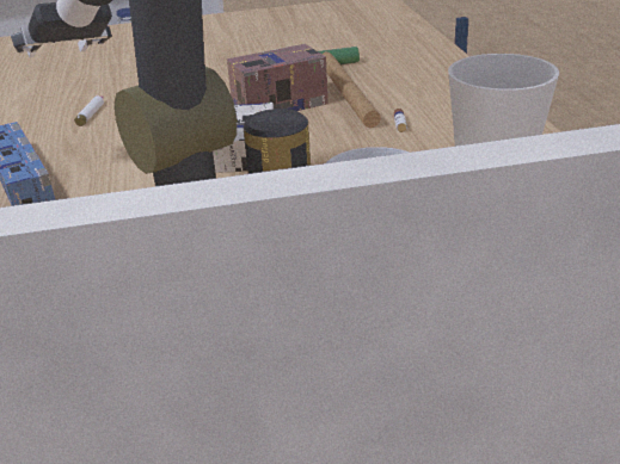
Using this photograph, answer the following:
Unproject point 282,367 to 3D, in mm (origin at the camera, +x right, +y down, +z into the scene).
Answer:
(-11, 53, 286)

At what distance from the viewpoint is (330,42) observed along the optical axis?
4.408 ft

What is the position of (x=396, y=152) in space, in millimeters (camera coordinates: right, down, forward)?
(102, -95, 882)

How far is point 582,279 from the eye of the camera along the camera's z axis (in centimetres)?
29.2

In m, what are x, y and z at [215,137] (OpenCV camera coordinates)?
(-0.088, -0.088, 0.690)

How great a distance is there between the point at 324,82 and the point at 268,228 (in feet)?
2.777

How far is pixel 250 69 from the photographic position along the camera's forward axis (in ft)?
3.349

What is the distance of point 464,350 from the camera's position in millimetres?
299

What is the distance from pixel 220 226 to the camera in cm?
24.8

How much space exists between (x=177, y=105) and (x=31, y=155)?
33.2cm

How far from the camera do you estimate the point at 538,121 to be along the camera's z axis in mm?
626

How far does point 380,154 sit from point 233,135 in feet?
0.799

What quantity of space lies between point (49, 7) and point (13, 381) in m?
0.641

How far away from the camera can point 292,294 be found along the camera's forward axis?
0.269 m

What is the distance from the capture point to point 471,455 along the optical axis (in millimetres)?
334

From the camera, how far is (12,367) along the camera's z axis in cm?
26.2
